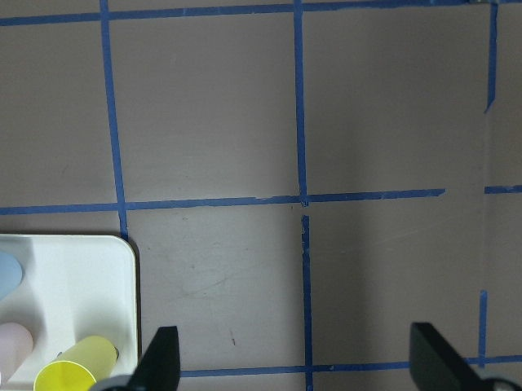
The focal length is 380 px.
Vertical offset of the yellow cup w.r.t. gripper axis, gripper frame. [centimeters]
Down 17.2 cm

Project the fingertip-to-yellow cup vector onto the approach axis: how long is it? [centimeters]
26.9 cm

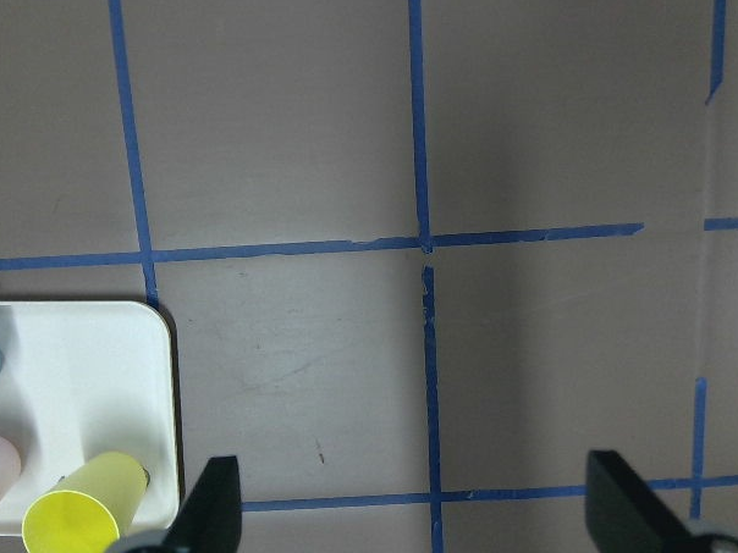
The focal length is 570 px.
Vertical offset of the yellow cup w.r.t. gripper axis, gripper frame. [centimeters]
Down 18.7 cm

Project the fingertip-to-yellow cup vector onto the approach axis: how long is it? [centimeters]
29.7 cm

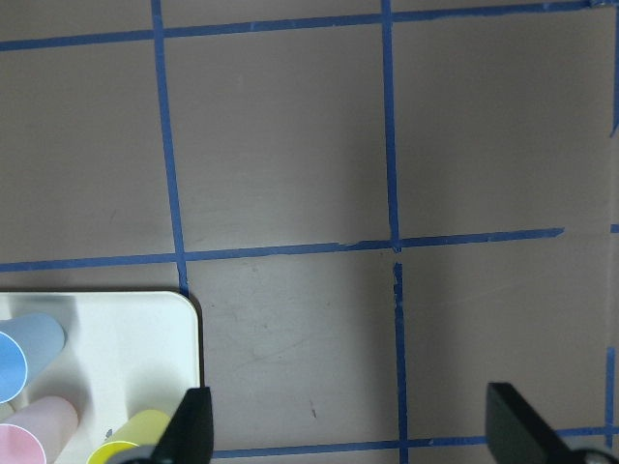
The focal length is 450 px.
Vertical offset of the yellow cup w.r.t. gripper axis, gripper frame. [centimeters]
Down 18.4 cm

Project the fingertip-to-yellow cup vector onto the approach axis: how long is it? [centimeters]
29.7 cm

